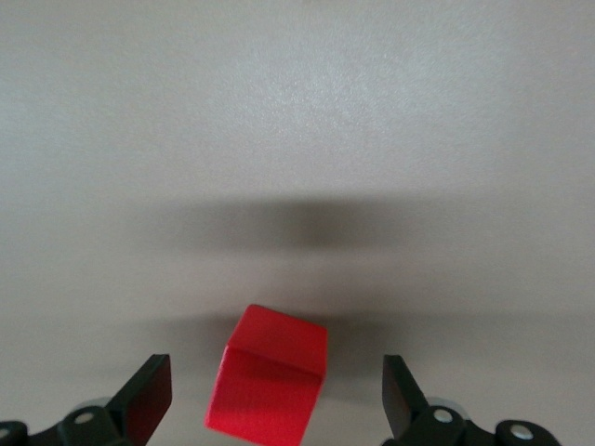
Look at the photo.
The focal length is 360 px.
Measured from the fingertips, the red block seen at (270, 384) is 12 mm away.
